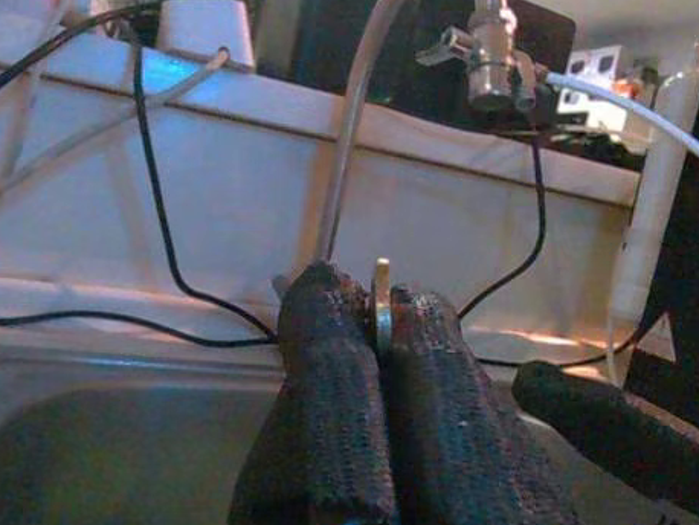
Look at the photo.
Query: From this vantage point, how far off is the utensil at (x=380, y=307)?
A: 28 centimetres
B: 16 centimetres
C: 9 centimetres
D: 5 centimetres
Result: C
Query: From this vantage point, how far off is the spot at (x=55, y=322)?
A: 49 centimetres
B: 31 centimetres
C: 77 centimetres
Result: A
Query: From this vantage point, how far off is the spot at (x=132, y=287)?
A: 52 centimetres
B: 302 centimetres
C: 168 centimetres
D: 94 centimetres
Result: A
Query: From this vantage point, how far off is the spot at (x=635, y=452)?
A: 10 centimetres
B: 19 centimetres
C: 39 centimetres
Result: B
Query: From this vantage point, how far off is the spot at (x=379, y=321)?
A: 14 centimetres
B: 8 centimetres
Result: B
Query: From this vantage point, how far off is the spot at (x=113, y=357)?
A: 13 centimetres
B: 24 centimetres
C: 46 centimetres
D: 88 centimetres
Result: C
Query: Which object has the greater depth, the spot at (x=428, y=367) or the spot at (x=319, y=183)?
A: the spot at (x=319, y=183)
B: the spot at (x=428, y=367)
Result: A
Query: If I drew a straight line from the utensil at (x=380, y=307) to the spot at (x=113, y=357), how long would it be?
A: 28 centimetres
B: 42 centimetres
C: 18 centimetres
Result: B
